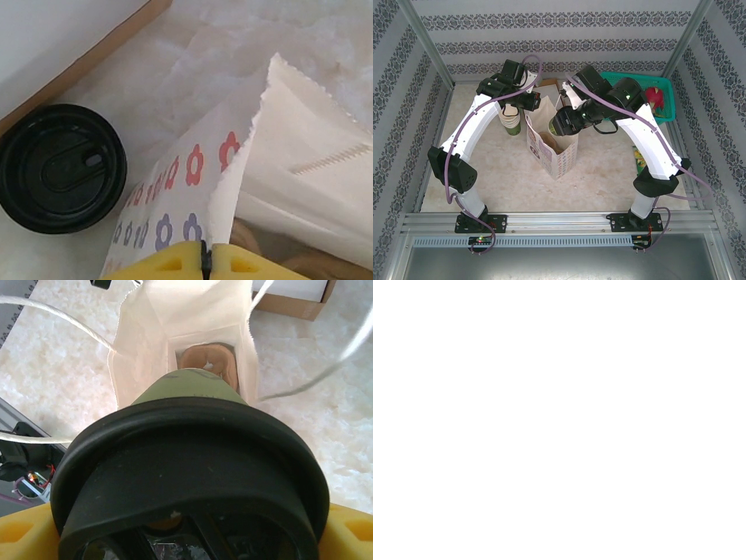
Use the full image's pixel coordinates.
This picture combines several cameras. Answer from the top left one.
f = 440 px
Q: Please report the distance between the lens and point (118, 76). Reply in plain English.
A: That's 35.8 centimetres.
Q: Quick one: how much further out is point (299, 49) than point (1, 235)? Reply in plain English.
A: It's 6.2 centimetres farther away.
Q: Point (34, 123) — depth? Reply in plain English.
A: 31.3 centimetres, roughly.
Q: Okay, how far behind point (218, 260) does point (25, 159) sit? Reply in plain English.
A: 23.3 centimetres behind.
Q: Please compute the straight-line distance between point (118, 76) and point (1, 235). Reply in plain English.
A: It's about 14.7 centimetres.
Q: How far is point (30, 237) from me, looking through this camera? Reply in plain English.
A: Approximately 33.4 centimetres.
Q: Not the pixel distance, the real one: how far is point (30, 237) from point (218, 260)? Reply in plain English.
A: Around 28.2 centimetres.
